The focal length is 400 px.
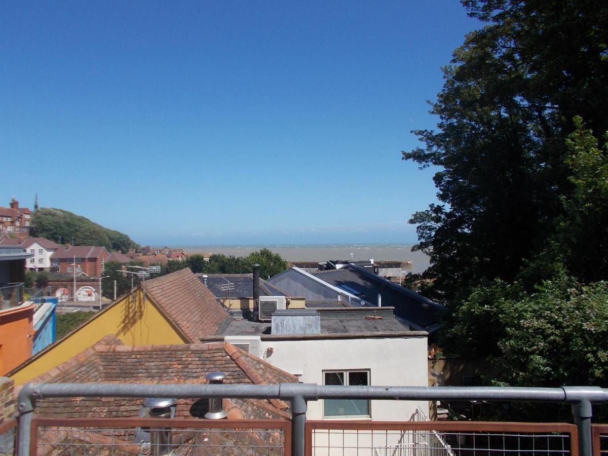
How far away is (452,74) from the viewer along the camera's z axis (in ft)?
64.6

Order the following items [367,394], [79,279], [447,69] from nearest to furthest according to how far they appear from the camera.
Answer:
[367,394]
[447,69]
[79,279]

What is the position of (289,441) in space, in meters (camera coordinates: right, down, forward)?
(-0.08, 1.15, 2.16)

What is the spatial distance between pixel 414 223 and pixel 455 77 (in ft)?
23.0

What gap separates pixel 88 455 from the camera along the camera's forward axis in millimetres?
2639

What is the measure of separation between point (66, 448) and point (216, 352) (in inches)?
203

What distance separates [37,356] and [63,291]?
37.0 metres

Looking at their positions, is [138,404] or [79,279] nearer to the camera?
[138,404]

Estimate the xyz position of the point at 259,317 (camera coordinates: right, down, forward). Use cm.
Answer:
(-150, 302, 1359)

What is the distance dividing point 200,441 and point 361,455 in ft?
17.4

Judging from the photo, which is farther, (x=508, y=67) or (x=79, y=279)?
(x=79, y=279)

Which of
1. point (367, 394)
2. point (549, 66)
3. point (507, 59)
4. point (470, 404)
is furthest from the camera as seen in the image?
point (507, 59)

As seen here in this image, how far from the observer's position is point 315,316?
10.9 meters

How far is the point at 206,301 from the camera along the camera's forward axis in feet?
43.7

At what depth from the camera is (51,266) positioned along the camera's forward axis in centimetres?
5378

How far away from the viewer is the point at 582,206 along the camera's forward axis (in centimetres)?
952

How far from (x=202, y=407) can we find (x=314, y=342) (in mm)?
5238

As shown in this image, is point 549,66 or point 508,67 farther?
point 508,67

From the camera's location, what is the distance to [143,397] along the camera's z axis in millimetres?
2027

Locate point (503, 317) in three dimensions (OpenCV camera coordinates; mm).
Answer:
(4975, 2238, 10016)

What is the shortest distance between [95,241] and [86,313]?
4717 cm

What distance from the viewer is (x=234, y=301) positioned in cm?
1686

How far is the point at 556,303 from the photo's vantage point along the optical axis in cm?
874
